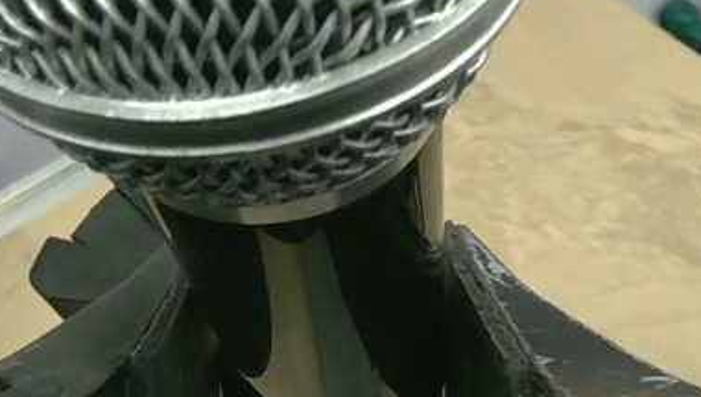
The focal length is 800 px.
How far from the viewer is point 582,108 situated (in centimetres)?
59.8

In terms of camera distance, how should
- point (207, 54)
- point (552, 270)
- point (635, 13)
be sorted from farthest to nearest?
point (635, 13) > point (552, 270) > point (207, 54)

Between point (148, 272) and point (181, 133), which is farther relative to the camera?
point (148, 272)

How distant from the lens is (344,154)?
76mm

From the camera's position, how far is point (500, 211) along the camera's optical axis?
543 millimetres

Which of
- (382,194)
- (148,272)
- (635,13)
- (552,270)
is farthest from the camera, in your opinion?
(635,13)

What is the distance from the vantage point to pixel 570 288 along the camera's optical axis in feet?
1.686

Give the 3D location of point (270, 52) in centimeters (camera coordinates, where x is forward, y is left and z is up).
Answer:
(6.4, 0.7, 1.2)

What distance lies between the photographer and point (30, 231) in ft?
1.661

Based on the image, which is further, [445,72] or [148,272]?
[148,272]

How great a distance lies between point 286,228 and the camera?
0.089 m

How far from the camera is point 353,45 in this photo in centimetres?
6.6

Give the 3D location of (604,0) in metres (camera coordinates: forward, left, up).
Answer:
(0.669, -0.215, 0.168)

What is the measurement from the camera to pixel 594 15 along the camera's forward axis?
2.153 ft

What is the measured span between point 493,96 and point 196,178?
0.543 metres

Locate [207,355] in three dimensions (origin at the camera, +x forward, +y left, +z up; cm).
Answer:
(11.1, 1.9, -2.1)

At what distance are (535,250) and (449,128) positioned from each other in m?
0.110

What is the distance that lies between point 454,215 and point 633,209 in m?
0.125

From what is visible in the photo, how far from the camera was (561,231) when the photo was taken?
0.536 metres

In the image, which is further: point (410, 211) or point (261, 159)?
point (410, 211)

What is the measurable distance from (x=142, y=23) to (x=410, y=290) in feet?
0.188

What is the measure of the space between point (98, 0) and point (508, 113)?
0.547 metres
